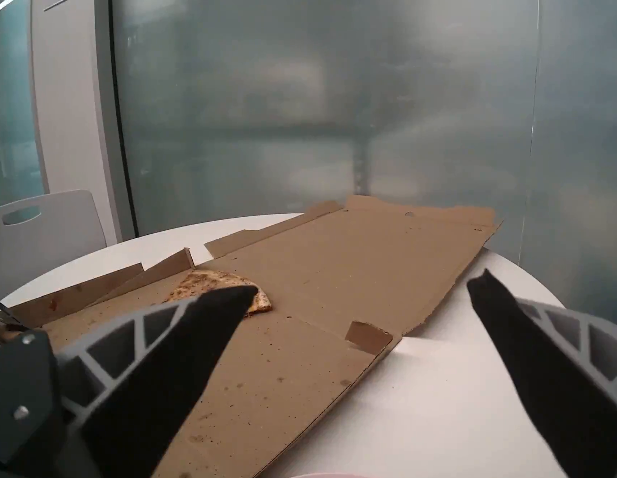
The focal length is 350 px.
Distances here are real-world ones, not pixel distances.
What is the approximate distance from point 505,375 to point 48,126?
1.79 metres

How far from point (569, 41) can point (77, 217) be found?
4.822 ft

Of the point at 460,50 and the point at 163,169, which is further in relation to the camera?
the point at 163,169

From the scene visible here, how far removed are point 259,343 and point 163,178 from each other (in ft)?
3.34

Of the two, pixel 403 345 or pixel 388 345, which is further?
pixel 403 345

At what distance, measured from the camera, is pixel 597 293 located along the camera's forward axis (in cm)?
76.6

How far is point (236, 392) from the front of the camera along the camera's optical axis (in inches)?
14.52

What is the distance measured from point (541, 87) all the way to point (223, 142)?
2.982ft

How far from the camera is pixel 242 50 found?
0.98 meters

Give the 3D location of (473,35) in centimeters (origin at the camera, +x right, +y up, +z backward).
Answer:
(37.2, 46.6, -69.6)

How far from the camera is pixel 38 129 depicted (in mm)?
1444

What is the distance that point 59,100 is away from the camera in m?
1.31

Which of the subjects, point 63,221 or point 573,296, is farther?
point 63,221

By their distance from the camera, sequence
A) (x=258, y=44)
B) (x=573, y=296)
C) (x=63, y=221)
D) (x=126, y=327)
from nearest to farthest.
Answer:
(x=126, y=327), (x=573, y=296), (x=258, y=44), (x=63, y=221)

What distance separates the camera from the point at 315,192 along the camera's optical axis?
1.03 m

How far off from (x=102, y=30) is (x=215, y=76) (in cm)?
51.6

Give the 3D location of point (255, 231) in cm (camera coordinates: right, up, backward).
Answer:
(-11.8, 1.6, -78.0)

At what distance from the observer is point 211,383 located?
0.38m

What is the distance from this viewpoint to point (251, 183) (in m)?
1.12

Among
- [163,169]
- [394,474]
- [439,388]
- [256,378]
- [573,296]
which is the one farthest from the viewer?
[163,169]

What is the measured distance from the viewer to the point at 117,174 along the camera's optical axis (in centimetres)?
132.2

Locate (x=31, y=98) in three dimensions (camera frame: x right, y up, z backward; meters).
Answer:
(-1.249, 0.594, -1.421)

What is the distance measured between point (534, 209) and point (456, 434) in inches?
26.65
